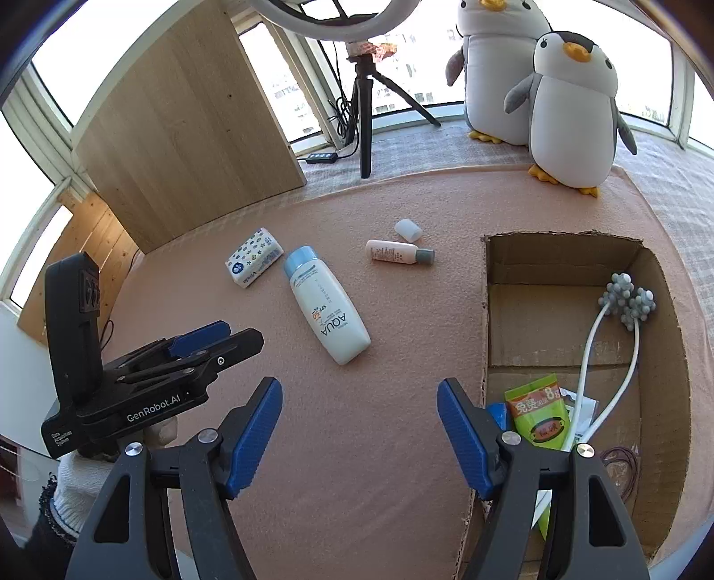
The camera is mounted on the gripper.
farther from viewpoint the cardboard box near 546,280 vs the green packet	the cardboard box
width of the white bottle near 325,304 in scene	46 mm
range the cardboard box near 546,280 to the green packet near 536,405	116 mm
